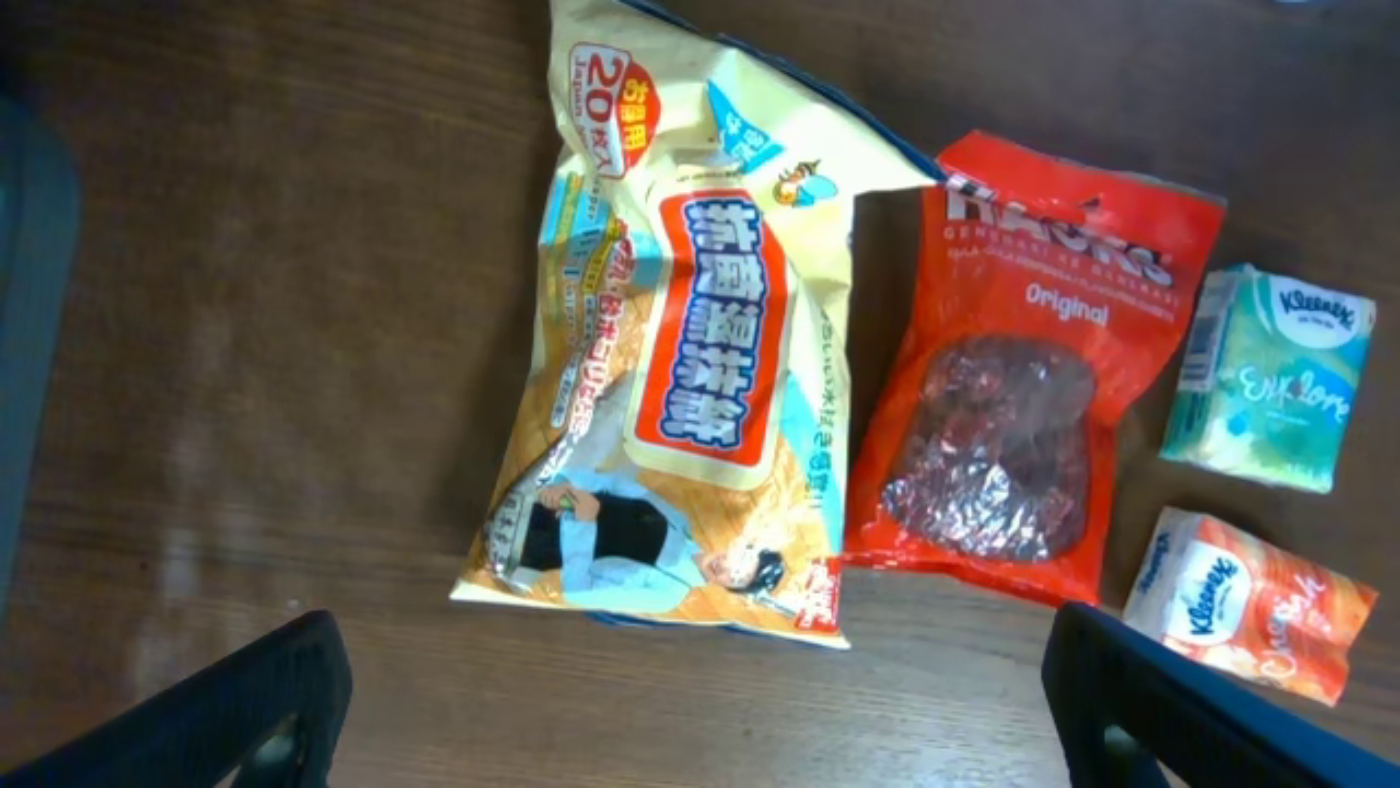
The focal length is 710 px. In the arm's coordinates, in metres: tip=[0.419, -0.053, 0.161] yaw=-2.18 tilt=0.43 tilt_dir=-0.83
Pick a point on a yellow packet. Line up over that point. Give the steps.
Yellow packet: pixel (668, 517)
Where the gripper would land: (657, 488)
Error right in the picture ≈ 0.004 m
Error up in the picture ≈ -0.009 m
Picture right, in the arm's axes = (cos(yaw), sin(yaw)) = (cos(-2.18), sin(-2.18)) = (-0.572, -0.820)
Picture up, in the arm's axes = (-sin(yaw), cos(yaw)) = (0.820, -0.572)
Move = error right · picture right + error up · picture up = 0.004 · (-0.572, -0.820) + (-0.009) · (0.820, -0.572) = (-0.010, 0.002) m
New position = tip + move = (0.419, -0.053) + (-0.010, 0.002) = (0.409, -0.051) m
Length of the move = √((-0.010)² + 0.002²) = 0.010 m
Lined up to begin with (within 0.02 m)? 0.010 < 0.02, so yes
